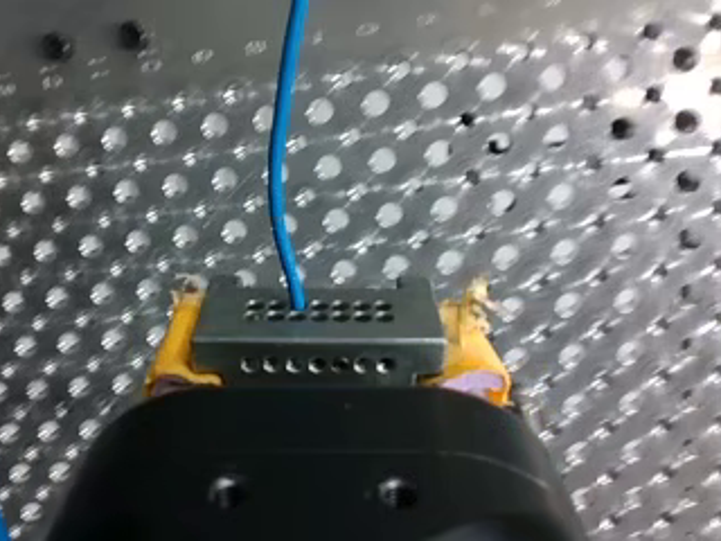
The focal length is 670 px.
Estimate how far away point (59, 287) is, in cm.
28.0
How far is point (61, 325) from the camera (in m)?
0.284
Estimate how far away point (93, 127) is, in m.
0.259
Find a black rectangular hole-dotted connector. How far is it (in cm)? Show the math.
Location: (366, 339)
Edges: (197, 331), (442, 331)
Apparent size = 442 − 197 = 245 px
Physical size ≈ 4.3 cm
Depth = focal length × physical size ÷ apparent size = 670 × 4.3 ÷ 245 = 11.8 cm
